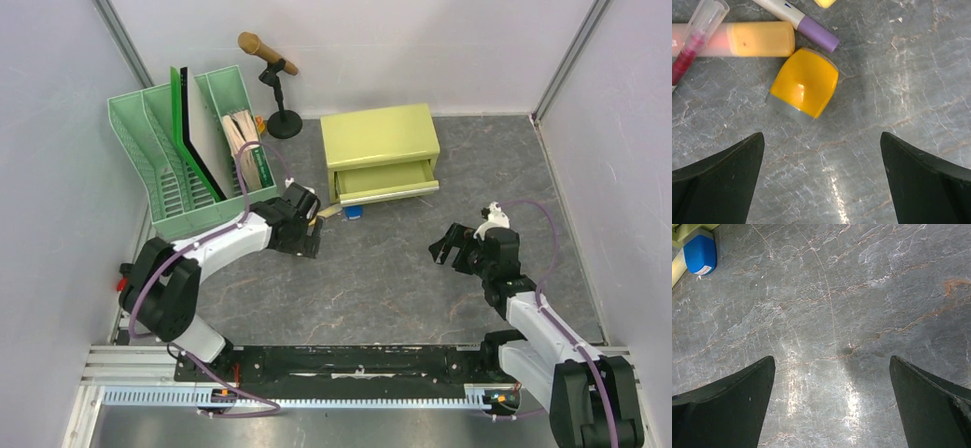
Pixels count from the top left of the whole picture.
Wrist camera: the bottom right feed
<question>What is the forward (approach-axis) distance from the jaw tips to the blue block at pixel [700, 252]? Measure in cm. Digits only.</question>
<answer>18</answer>
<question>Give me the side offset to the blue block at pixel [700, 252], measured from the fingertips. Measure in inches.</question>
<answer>left: 7</answer>
